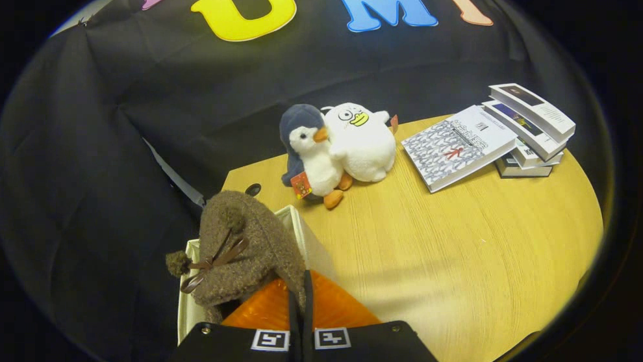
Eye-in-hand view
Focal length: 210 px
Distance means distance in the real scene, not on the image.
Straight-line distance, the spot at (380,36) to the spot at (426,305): 74.3 cm.
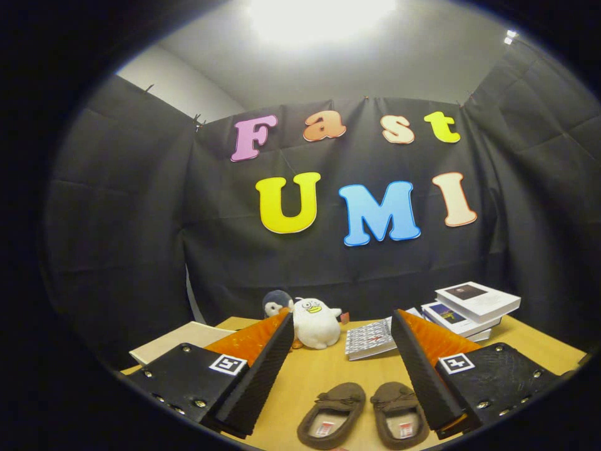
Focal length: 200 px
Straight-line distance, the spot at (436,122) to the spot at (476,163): 33.4 cm.
